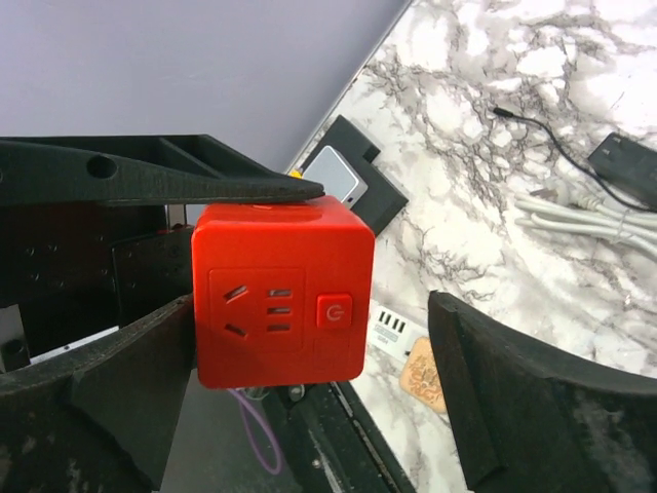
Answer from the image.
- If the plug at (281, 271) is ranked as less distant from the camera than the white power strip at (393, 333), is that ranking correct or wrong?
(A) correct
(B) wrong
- (A) correct
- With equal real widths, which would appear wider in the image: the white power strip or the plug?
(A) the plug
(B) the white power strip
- (A) the plug
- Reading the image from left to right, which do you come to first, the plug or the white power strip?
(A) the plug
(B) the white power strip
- (A) the plug
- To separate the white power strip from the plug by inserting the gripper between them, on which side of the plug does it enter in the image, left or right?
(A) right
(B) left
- (A) right
